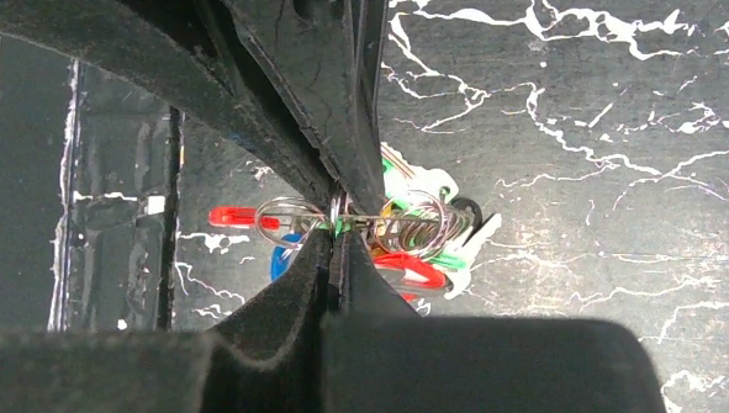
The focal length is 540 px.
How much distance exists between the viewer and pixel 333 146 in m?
0.117

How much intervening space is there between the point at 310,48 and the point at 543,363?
7.1cm

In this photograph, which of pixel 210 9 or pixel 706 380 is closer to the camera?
pixel 210 9

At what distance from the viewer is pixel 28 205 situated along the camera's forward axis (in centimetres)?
32.9

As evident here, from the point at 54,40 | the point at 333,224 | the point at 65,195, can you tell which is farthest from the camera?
the point at 65,195

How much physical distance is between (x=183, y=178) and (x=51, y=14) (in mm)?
253

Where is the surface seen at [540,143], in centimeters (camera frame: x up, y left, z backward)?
(3.4, -9.5, -28.7)

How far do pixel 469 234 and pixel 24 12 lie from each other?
0.247m

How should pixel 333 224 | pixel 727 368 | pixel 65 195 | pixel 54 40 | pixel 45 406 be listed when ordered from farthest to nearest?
pixel 65 195 → pixel 727 368 → pixel 333 224 → pixel 54 40 → pixel 45 406

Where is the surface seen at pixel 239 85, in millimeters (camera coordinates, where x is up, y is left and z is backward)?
(23, 24, -101)

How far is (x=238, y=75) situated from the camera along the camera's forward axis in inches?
3.93

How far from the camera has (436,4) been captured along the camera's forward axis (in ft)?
0.975

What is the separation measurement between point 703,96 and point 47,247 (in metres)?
0.384

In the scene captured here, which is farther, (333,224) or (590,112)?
(590,112)

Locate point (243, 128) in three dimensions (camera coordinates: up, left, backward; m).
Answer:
(0.016, 0.025, -0.110)

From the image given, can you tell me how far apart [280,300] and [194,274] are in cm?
23.7

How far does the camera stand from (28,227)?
0.328 metres

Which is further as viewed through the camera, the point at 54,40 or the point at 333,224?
the point at 333,224

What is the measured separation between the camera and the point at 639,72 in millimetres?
281

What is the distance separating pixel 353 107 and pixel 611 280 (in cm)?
22.3

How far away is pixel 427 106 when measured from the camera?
11.67 inches

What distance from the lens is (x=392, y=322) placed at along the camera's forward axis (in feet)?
0.116

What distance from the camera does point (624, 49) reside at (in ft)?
0.926
